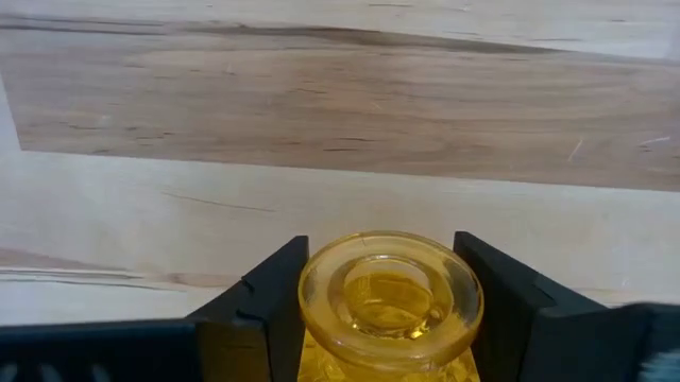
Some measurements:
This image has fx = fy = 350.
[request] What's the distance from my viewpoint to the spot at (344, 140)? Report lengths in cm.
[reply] 11.3 cm.
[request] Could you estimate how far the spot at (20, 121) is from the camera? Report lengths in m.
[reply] 0.105 m.
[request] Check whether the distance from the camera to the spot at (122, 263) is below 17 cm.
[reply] Yes.
